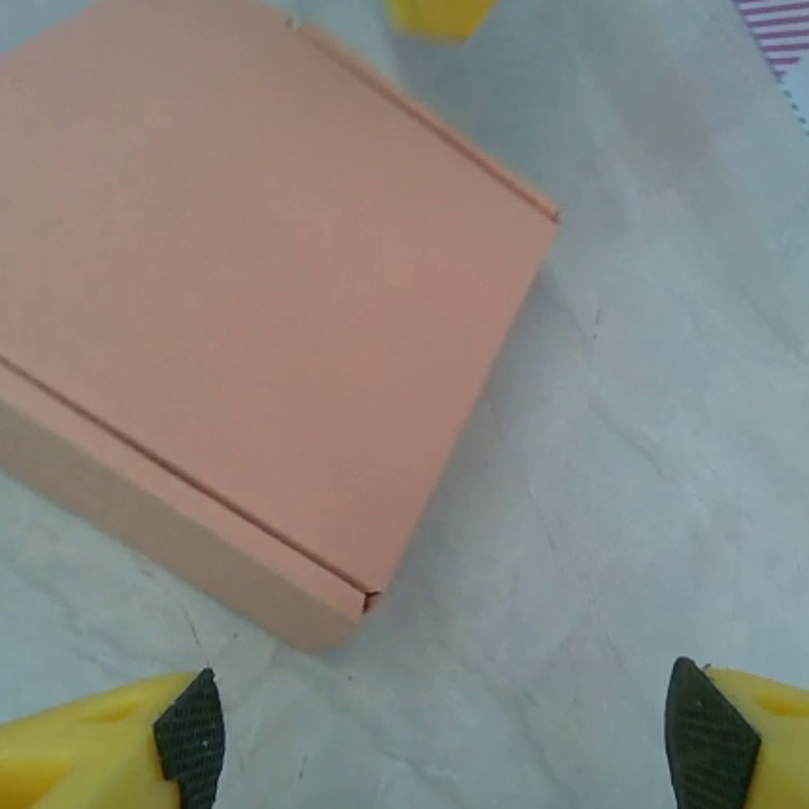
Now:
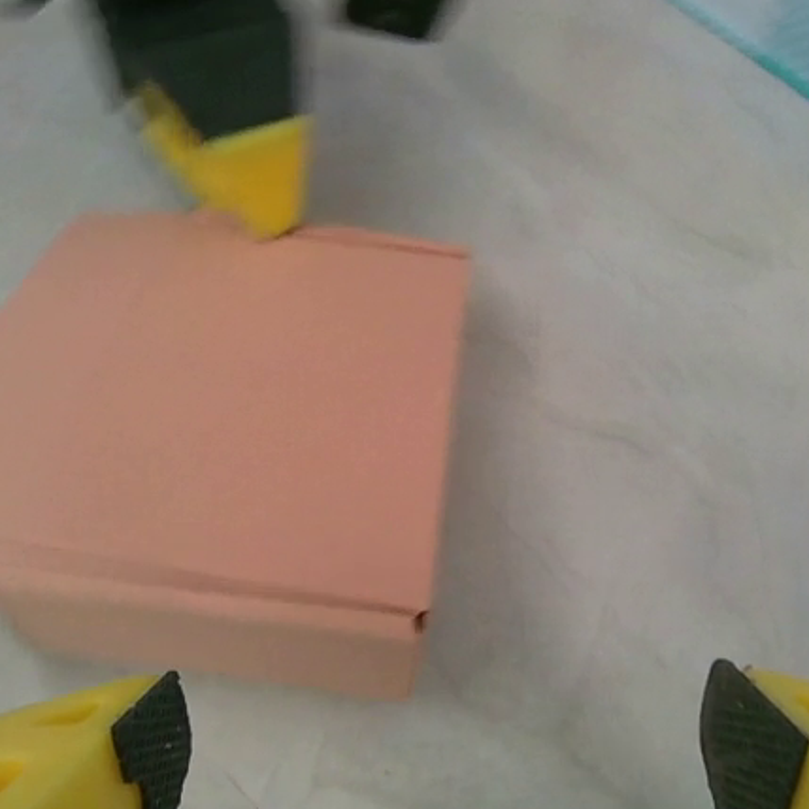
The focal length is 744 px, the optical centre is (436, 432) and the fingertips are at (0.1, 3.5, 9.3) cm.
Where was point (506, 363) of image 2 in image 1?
[565, 334]
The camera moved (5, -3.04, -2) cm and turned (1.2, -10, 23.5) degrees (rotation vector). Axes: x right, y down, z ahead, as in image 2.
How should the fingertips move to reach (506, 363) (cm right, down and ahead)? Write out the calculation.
Same point in image 1: (565, 334)
Lens distortion: small
Without the rotation = (565, 334) rotated by (-1.2, 10, -23.5) degrees = (650, 274)
Shift in x = 650 − 506 = 144 px
Pixels from centre = 650 − 436 = 214 px
Depth = (focal length × move right − pixels from centre × move ahead) ÷ shift = (744 × 5 − 214 × (-2)) ÷ 144 = (3720 − (-428)) ÷ 144 = 4148 ÷ 144 = 28.8 cm
Right of the camera = (x − centre x) × depth ÷ focal length = (506 − 436) × 28.8 ÷ 744 = 2.7 cm
Down from the camera = (y − centre y) × depth ÷ focal length = (363 − 432) × 28.8 ÷ 744 = -2.7 cm
Offset = (right, down, depth) − fingertips = (2.7, -2.7, 28.8) − (0.1, 3.5, 9.3) = (2.6, -6.2, 19.5) cm
Is that point where the fingertips would close? no
